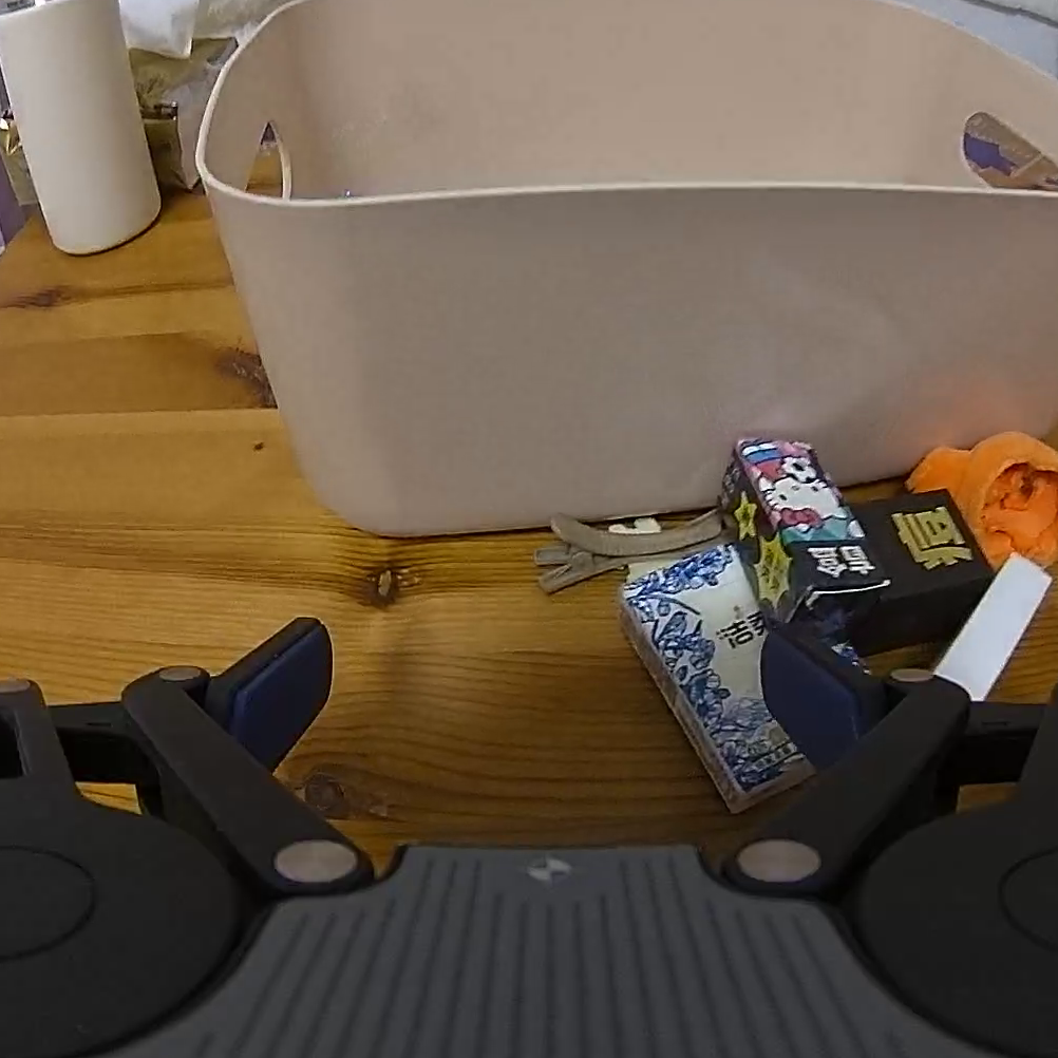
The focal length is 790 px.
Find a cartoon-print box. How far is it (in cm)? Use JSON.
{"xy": [803, 547], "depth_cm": 17.5}
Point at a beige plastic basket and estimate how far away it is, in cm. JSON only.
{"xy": [580, 232], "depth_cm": 14.9}
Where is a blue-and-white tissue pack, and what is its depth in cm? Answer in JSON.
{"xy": [692, 613], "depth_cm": 19.2}
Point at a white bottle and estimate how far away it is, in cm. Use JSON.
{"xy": [58, 33], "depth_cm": 26.7}
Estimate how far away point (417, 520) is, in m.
0.22
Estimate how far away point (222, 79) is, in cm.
19.2
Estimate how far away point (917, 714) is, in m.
0.09
